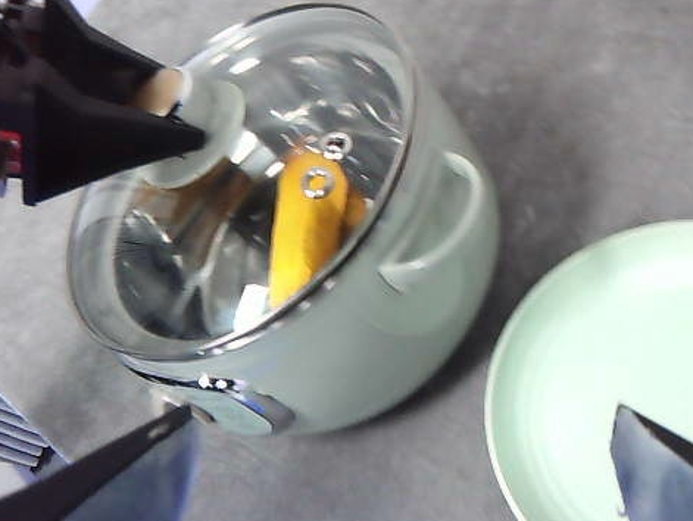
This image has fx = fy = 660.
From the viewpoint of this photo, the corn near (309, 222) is 0.416 metres away.
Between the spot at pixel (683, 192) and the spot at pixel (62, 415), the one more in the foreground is the spot at pixel (683, 192).
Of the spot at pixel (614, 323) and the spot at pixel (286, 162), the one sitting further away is the spot at pixel (286, 162).
